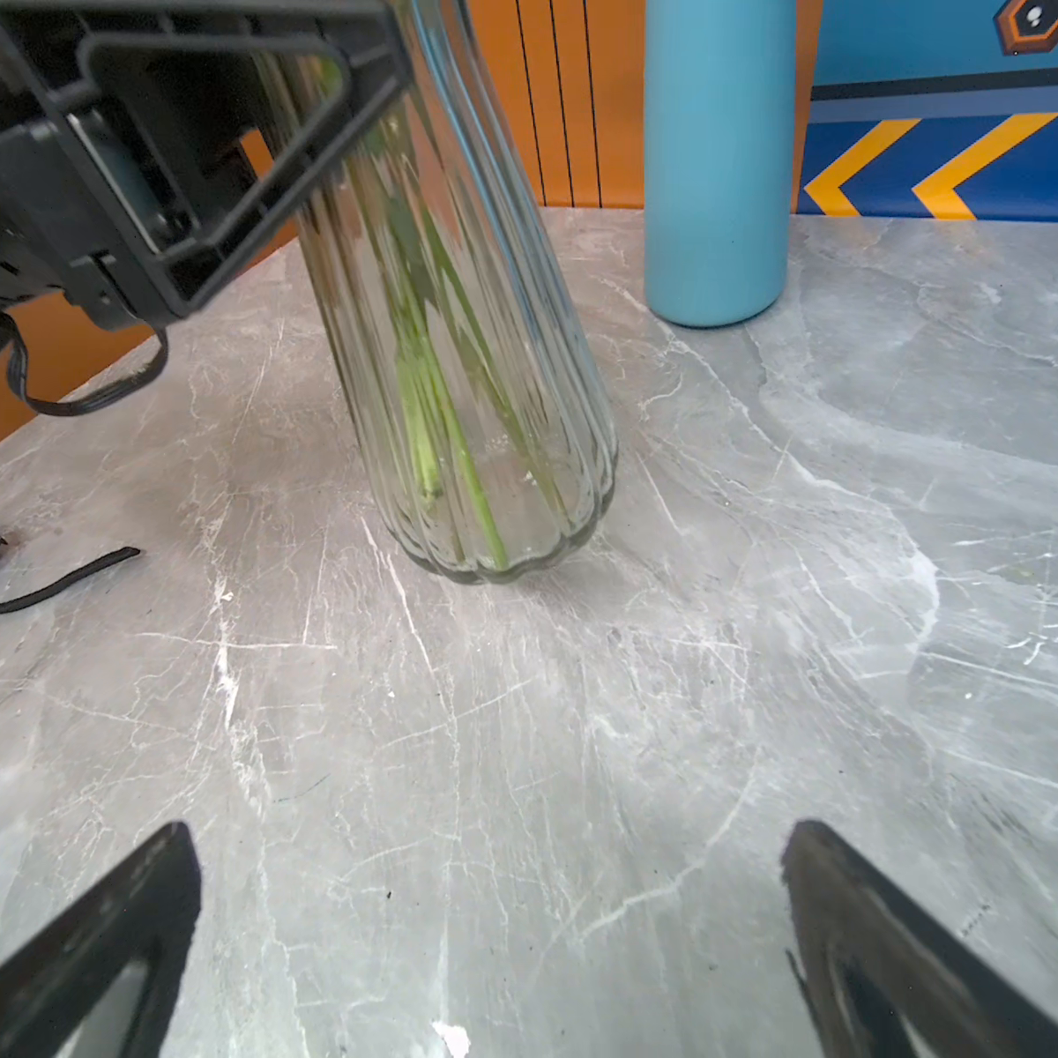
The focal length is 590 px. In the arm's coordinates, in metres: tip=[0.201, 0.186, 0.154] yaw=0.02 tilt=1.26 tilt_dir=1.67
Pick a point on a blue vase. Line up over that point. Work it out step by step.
Blue vase: at (718, 46)
Where the gripper would land: (590, 1003)
Offset right in the image ~ 0.133 m
Offset up in the image ~ 0.360 m
Image right, in the arm's axes = (cos(yaw), sin(yaw)) = (cos(0.02), sin(0.02)) = (1.000, 0.020)
Image up, in the arm's axes = (-sin(yaw), cos(yaw)) = (-0.020, 1.000)
Move = offset right * image right + offset up * image up = 0.133 * (1.000, 0.020) + 0.360 * (-0.020, 1.000) = (0.126, 0.363) m
Target = tip + move = (0.201, 0.186) + (0.126, 0.363) = (0.327, 0.549) m
Length of the move = sqrt(0.126**2 + 0.363**2) = 0.384 m
Lined up before moving (within 0.02 m)? 0.384 >= 0.02, so no
